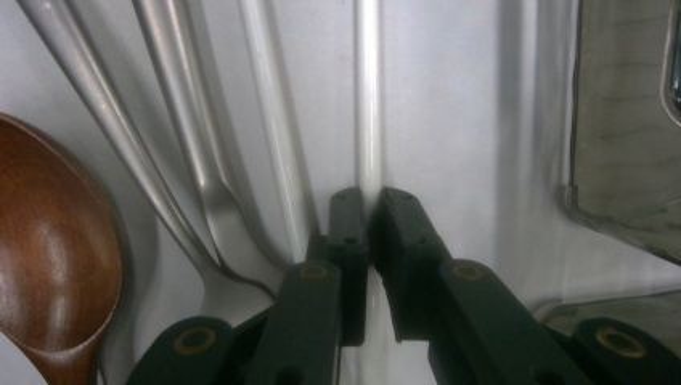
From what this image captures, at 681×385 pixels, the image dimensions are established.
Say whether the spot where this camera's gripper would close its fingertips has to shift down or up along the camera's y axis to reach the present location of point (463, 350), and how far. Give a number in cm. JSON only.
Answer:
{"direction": "down", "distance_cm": 1.8}

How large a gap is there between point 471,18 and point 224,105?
7.4 cm

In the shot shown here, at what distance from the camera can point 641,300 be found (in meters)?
0.12

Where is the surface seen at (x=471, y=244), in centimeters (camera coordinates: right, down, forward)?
(4.3, 1.7, 11.5)

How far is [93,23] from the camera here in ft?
0.29

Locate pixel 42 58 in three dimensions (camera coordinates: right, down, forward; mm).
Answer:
(-78, -35, 91)

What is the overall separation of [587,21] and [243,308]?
121 millimetres

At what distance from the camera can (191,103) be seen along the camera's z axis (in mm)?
96

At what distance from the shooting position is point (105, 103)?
0.09 m

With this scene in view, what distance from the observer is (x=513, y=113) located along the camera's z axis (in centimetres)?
10.6

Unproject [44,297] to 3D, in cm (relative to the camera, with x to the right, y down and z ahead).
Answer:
(-8.4, 3.0, 9.8)

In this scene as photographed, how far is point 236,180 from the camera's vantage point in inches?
4.03

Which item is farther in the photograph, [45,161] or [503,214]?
[503,214]

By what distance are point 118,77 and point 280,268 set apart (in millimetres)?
69

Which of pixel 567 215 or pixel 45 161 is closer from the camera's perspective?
pixel 45 161

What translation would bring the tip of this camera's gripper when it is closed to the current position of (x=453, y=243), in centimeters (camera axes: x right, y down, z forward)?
(2.8, 1.0, 0.1)

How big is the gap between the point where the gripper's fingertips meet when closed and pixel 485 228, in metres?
0.04

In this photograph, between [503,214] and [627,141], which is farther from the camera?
[503,214]

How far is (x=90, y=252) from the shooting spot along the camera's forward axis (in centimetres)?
9.4

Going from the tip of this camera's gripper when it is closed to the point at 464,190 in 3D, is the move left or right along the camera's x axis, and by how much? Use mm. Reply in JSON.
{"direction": "right", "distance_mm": 31}

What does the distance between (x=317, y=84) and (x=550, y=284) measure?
4.08 inches

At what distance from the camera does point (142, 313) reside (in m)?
0.11

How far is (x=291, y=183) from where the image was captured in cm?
10.5

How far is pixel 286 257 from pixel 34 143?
2.69 inches

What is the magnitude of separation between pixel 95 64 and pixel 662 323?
0.576 ft
